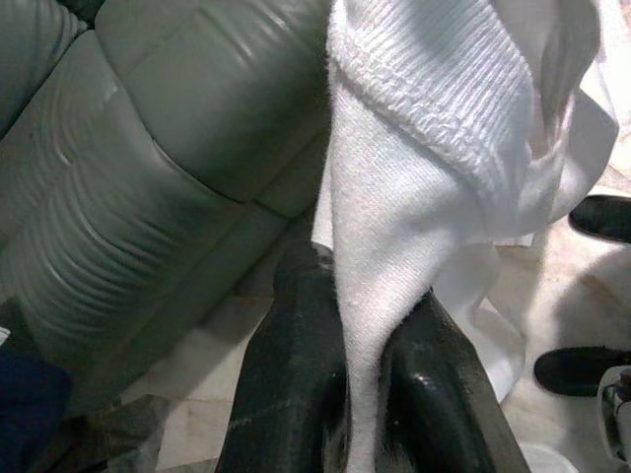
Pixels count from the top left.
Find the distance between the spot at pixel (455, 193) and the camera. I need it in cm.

It's 6 cm away.

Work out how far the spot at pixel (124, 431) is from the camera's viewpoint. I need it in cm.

It's roughly 92 cm from the lens.

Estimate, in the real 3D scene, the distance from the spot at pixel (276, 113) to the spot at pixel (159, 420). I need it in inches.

It's about 29 in.

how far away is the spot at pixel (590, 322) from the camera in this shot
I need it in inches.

About 23 in from the camera.

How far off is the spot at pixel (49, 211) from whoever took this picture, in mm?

That's 576 mm.

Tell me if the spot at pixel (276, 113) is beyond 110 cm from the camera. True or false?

False

